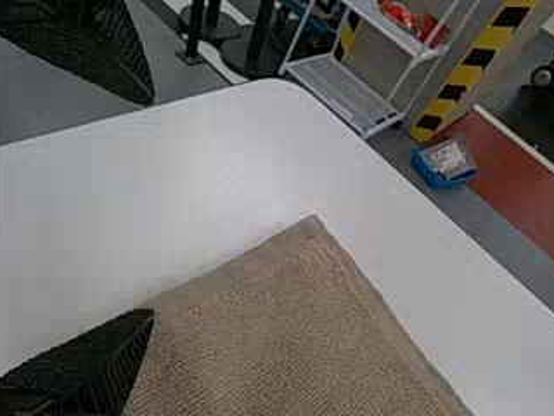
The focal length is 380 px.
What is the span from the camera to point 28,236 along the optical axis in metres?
0.208

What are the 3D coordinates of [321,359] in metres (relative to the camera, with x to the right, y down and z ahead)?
(0.024, 0.083, 0.203)

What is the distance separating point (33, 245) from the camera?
0.206m

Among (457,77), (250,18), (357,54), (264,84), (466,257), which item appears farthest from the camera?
(250,18)

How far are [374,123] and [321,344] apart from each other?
1688 mm

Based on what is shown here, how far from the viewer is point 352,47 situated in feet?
6.436

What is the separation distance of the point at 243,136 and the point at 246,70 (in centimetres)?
161.4

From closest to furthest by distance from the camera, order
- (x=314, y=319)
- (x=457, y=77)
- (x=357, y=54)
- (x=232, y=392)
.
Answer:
(x=232, y=392) < (x=314, y=319) < (x=457, y=77) < (x=357, y=54)

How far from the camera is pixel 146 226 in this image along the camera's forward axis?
232 mm

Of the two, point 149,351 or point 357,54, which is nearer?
point 149,351

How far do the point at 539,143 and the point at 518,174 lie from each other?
2.055ft

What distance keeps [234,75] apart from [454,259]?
1.696 meters

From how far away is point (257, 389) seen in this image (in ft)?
0.616

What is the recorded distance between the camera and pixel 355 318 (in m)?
0.223

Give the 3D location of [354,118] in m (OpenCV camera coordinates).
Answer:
(0.363, -0.419, 1.737)

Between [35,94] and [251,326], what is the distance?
1.481 metres

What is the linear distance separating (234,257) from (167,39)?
1864mm

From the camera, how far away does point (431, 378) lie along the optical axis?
21.2cm

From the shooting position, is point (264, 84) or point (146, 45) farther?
point (146, 45)

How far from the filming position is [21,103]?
4.307ft

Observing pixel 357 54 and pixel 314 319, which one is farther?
pixel 357 54

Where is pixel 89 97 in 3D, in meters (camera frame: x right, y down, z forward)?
(-0.683, -0.402, 1.417)

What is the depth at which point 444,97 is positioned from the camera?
1745 millimetres
